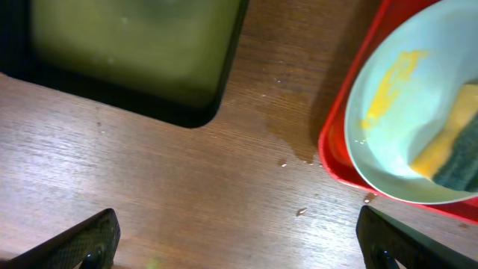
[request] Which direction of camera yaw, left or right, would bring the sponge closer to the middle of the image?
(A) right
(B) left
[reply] (A)
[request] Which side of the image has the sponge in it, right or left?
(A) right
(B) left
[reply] (A)
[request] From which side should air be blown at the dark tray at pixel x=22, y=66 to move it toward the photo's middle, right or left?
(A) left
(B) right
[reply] (A)
